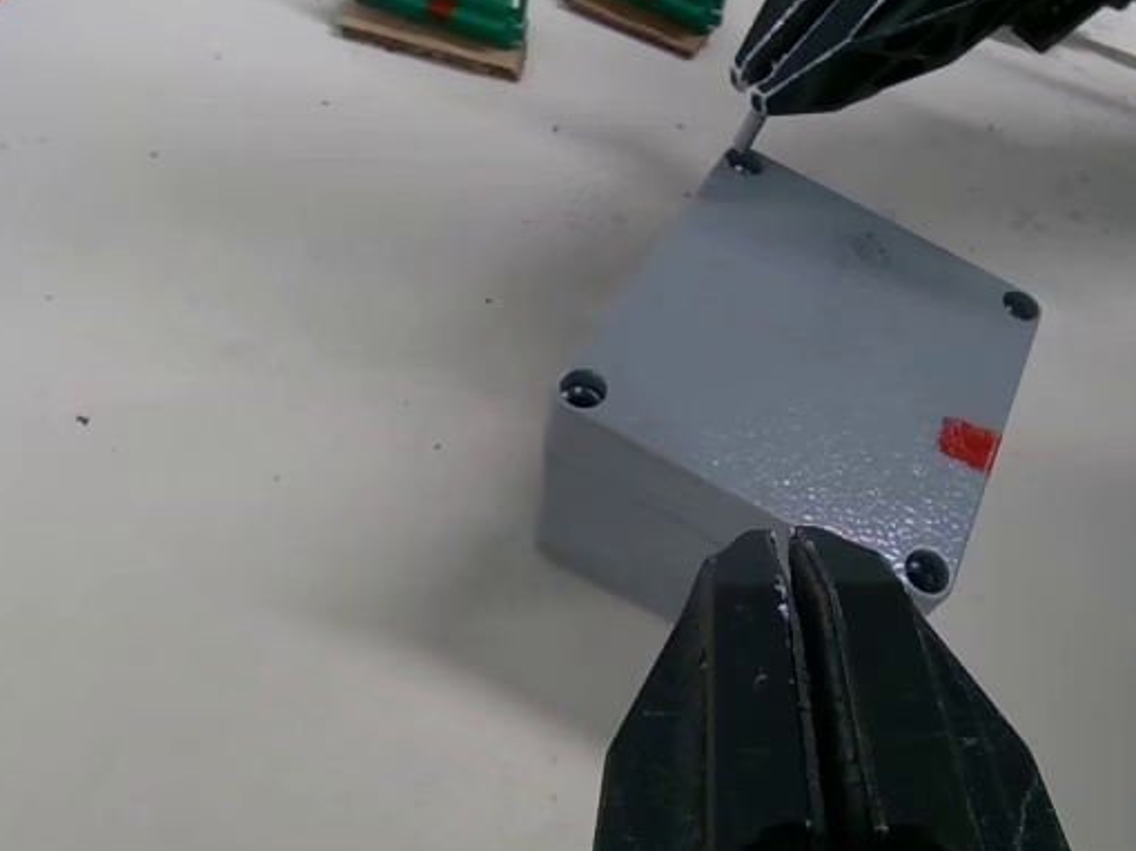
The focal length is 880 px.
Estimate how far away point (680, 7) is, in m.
0.267
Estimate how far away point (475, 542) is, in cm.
18.2
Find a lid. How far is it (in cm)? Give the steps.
Location: (823, 364)
Opposite edges: (637, 273), (994, 451)
Span in pixels = √((994 - 637)² + (451 - 273)²) = 399 px
True span ≈ 7.0 cm
Depth = focal length · true span / span in pixels = 880 · 7.0 / 399 = 15.4 cm
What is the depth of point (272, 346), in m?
0.195
